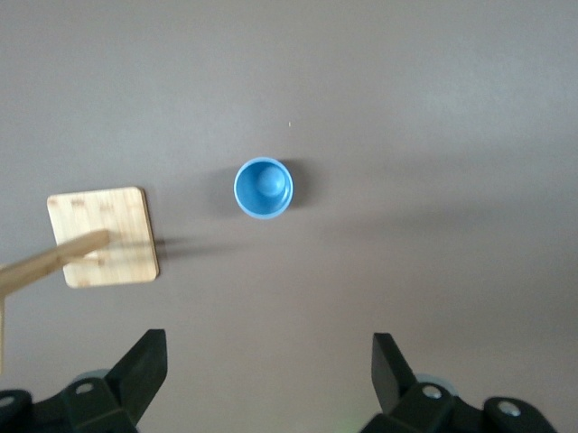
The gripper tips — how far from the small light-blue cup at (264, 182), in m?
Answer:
The fingertips are 0.414 meters from the small light-blue cup at (264, 182).
